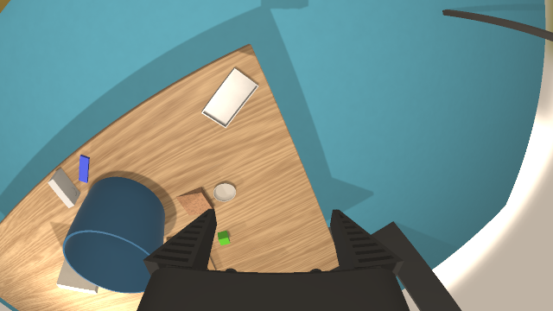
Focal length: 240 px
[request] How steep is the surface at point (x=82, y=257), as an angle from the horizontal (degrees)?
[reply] 89 deg.
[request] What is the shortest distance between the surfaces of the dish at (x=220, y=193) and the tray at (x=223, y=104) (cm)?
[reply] 13.0 cm.
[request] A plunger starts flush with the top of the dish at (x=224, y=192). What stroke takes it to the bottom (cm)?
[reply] 0.8 cm.
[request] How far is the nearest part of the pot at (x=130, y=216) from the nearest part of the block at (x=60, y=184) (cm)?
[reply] 1.8 cm.
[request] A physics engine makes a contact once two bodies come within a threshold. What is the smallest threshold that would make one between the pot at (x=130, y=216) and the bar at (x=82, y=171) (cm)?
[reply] 1.5 cm.
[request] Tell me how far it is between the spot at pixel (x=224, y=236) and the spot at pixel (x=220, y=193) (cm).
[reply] 12.8 cm.
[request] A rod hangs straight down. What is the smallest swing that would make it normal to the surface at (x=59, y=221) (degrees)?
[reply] 0 deg.
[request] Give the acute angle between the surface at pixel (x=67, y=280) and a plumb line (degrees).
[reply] 0 deg.
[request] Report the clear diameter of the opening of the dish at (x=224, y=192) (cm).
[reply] 4.8 cm.
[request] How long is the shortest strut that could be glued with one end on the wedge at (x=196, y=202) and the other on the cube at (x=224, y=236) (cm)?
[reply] 8.8 cm.
